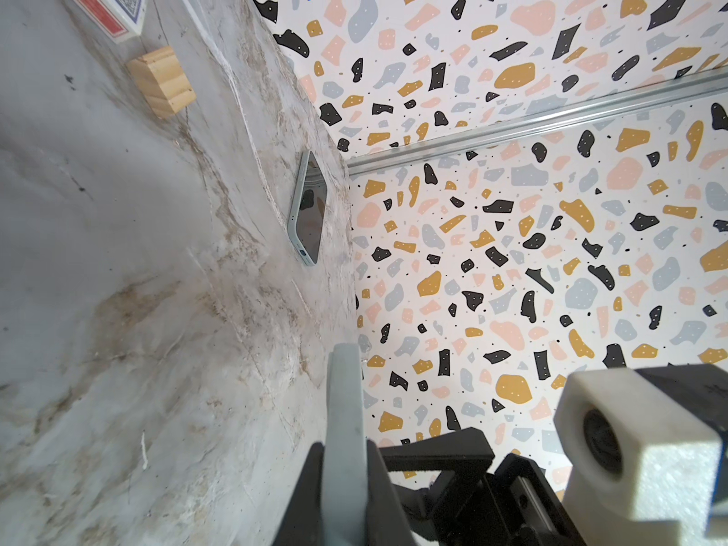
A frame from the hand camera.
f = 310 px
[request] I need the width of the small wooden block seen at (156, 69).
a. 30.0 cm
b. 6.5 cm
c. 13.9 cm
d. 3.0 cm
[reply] d
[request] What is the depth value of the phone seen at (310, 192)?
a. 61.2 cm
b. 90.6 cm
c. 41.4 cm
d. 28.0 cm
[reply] c
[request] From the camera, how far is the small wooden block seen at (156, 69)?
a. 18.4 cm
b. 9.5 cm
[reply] a
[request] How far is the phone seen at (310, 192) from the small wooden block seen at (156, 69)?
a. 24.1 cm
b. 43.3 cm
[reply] a
